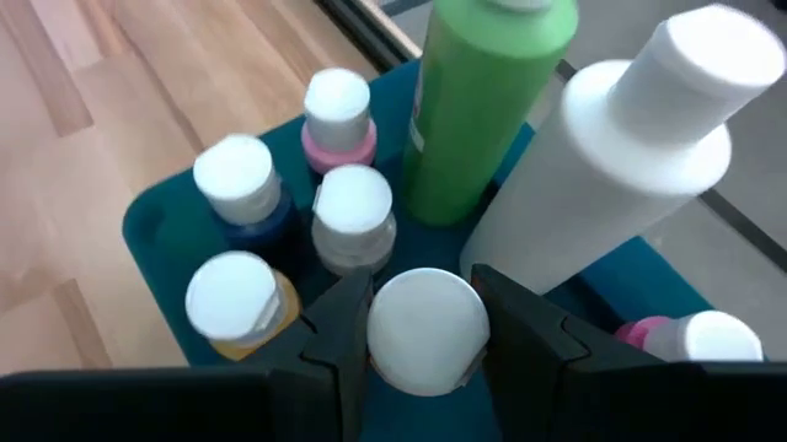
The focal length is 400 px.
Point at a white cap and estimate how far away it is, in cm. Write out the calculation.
Location: (427, 324)
Endpoints: (397, 386), (453, 274)
Apparent size = √((453 - 397)² + (386 - 274)²) = 125 px
Physical size ≈ 2.7 cm
Depth = focal length · physical size / apparent size = 400 · 2.7 / 125 = 8.6 cm
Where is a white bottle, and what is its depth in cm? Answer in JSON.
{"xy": [630, 151], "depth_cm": 10.7}
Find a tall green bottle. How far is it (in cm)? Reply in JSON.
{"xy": [498, 41], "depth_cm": 12.4}
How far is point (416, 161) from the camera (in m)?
0.199
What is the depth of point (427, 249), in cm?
23.9
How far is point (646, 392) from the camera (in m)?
0.043
